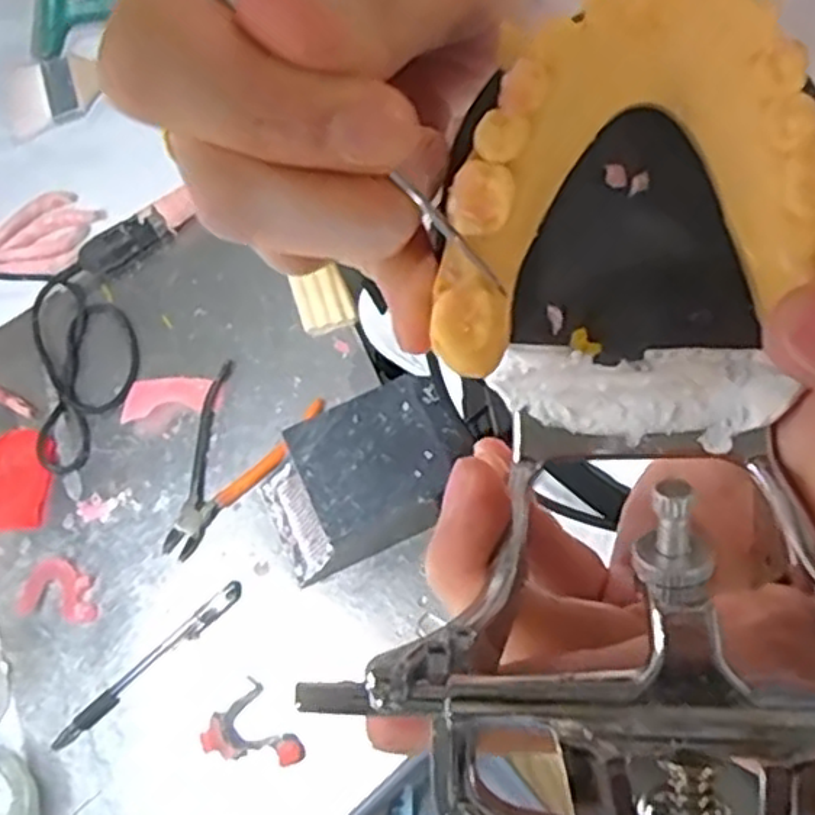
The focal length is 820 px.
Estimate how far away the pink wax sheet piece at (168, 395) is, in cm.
63.3
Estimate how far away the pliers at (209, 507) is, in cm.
61.3
